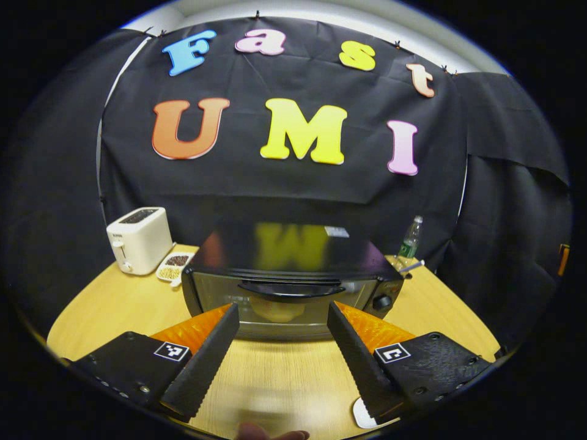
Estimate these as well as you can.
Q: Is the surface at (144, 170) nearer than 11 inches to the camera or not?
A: no
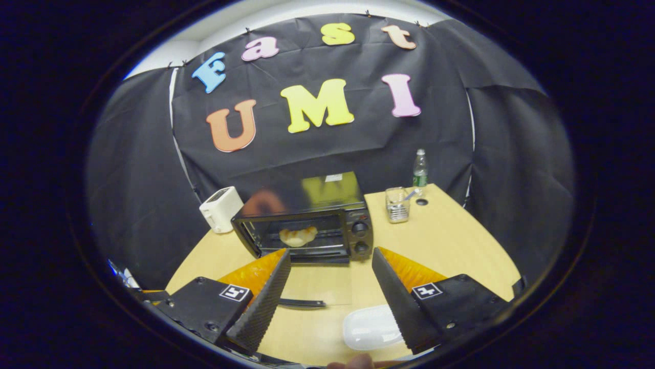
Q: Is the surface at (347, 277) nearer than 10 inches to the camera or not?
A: no
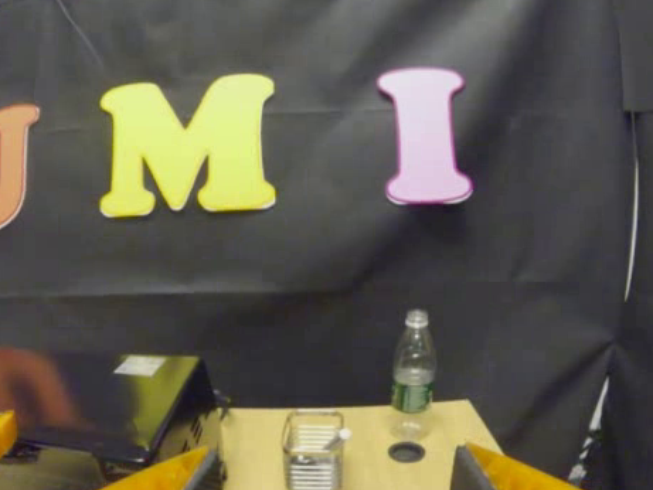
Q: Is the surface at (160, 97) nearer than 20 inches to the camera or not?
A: no
